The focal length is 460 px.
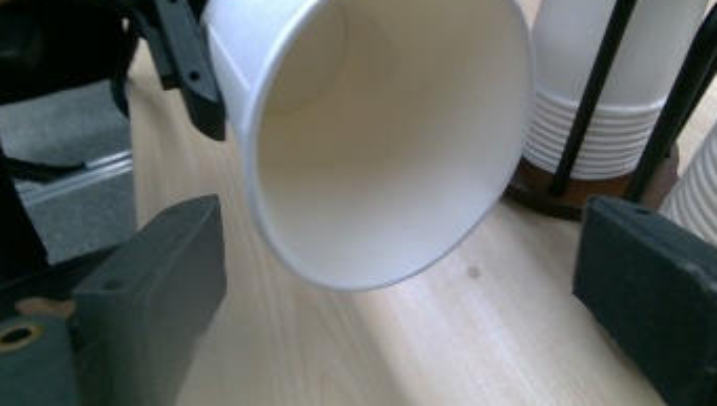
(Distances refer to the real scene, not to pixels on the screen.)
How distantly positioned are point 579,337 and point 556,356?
14 millimetres

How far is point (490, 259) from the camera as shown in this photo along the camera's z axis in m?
0.217

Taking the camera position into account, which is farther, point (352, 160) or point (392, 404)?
point (392, 404)

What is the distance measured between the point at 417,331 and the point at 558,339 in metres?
0.058

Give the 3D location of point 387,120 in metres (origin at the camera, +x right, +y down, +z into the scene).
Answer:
(0.009, -0.026, 0.146)

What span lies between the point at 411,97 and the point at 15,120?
173.4 cm

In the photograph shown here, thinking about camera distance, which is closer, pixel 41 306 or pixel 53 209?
pixel 41 306

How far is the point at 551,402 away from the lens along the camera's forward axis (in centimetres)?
17.4

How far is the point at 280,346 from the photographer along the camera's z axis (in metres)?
0.199

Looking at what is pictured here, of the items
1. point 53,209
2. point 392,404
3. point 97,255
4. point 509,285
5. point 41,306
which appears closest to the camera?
point 392,404

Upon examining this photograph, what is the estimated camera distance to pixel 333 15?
151 millimetres

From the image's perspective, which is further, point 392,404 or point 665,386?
point 392,404

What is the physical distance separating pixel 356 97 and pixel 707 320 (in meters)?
0.118

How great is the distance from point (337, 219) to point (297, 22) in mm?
66

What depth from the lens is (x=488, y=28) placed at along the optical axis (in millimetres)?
101

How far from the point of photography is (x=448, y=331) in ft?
0.645

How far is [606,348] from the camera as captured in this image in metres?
0.185

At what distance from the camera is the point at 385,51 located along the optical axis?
0.469ft

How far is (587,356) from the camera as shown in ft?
0.602

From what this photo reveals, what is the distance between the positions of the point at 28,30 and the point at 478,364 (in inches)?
15.29

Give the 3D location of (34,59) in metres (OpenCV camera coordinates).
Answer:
(-0.239, -0.106, 0.332)

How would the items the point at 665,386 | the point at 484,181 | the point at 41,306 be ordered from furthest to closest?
the point at 41,306
the point at 484,181
the point at 665,386

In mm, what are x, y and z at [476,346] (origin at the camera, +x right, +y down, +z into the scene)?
(49, 59, 191)
